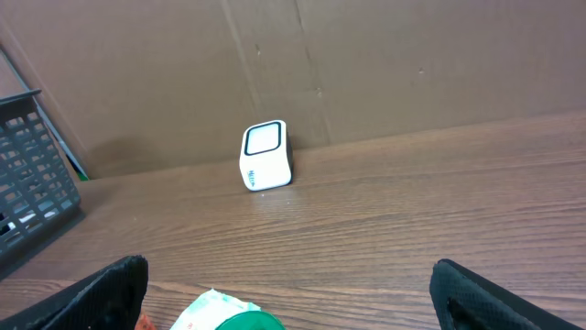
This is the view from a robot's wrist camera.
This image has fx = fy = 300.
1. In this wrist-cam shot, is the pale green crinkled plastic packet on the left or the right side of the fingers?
left
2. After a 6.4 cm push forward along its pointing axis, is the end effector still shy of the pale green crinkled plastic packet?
yes
